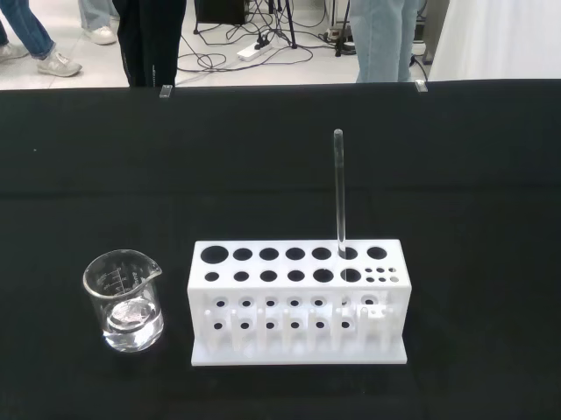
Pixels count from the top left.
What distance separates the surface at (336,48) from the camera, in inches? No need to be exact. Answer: 115 inches
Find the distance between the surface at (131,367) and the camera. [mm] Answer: 574 millimetres
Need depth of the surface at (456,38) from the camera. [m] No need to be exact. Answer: 1.80 metres
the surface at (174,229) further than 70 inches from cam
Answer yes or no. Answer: no
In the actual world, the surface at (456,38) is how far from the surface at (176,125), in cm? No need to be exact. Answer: 122 centimetres
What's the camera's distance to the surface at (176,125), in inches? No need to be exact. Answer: 37 inches
